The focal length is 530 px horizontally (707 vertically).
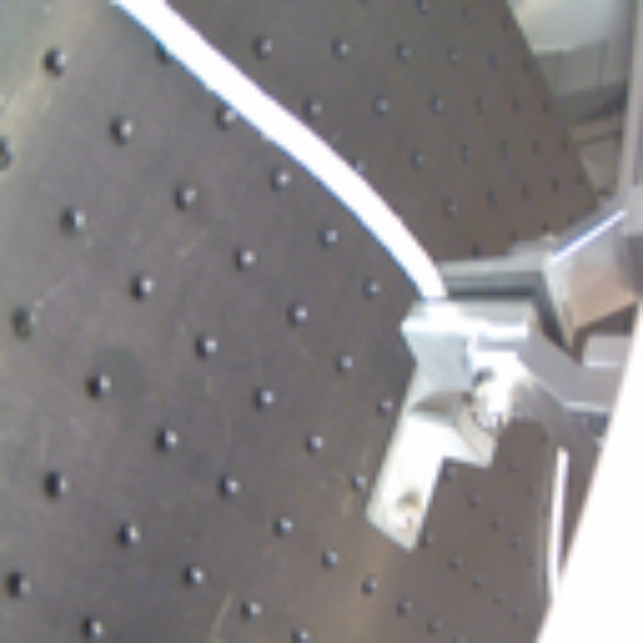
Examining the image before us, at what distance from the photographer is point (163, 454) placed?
0.491 ft

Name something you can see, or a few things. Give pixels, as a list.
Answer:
- cable (278, 138)

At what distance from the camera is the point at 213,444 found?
0.523 ft

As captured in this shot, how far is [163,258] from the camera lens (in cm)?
14.9

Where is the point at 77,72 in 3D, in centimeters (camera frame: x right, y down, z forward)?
(-6.7, -5.2, 13.2)

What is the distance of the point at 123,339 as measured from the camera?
0.142 m

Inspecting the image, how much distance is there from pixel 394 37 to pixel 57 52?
13.2 cm

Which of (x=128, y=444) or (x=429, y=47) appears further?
(x=429, y=47)

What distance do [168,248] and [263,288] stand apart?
0.111ft

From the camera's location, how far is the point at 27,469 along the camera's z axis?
126 millimetres

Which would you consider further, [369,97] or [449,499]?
[449,499]

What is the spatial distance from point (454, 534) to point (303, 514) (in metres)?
0.088

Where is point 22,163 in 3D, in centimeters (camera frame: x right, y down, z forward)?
(-7.8, -3.1, 12.4)

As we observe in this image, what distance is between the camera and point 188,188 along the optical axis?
153 mm

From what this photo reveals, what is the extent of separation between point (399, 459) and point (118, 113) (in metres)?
0.139

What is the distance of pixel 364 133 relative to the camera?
0.636 ft

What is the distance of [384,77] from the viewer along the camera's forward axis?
200 millimetres
